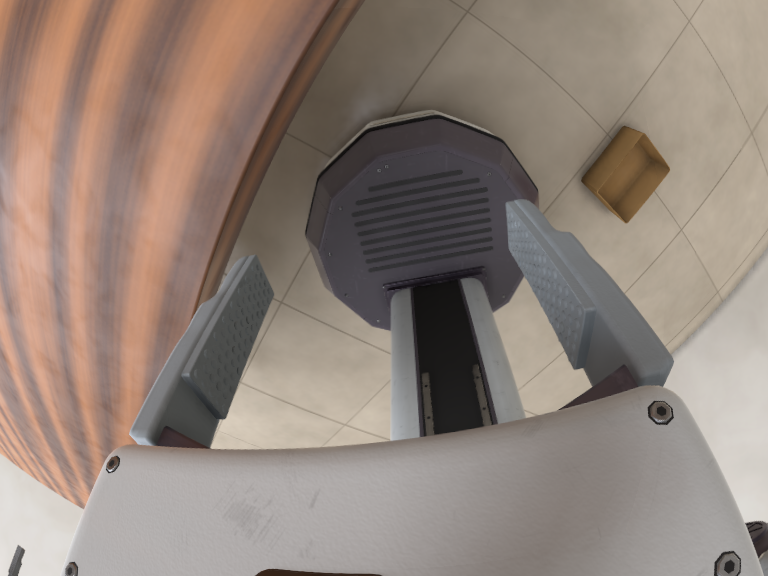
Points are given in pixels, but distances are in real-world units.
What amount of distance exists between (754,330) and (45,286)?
6.421 feet

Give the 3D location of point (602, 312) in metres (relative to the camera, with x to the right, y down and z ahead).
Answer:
(0.050, 0.006, 0.072)

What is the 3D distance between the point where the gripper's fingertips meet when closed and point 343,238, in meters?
0.589

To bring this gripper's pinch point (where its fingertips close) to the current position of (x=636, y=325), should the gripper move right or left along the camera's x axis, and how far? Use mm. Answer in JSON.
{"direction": "right", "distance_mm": 57}

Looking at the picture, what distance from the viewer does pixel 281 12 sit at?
0.334 ft

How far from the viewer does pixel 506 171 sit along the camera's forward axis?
2.105ft

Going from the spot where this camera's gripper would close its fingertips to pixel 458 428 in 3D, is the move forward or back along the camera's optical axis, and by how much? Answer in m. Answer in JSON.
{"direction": "forward", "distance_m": 0.317}

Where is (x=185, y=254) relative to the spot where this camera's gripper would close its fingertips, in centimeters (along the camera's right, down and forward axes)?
(-10.0, -0.2, 1.7)

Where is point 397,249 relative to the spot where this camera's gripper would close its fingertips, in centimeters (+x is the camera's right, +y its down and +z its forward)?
(2.9, -6.4, 59.0)

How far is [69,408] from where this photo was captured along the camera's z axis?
269 mm

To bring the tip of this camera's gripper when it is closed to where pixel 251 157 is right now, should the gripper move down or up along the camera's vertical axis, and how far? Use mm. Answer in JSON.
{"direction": "up", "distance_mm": 39}

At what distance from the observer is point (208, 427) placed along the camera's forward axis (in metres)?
0.096

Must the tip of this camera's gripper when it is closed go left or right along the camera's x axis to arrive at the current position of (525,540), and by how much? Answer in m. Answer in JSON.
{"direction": "right", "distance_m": 0.017}

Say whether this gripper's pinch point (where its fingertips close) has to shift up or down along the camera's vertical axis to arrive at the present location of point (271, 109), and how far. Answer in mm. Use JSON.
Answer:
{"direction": "up", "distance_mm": 55}

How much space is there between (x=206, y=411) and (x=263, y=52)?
129 mm

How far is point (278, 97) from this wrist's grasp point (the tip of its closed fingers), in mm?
75

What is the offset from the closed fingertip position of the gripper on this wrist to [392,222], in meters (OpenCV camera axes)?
(0.018, -0.114, 0.555)

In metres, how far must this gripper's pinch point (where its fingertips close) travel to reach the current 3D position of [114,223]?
0.144

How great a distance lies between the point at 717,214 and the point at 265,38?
150.4 cm

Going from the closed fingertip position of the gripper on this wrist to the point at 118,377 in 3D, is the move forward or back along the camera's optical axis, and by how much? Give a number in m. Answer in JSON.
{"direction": "forward", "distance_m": 0.080}
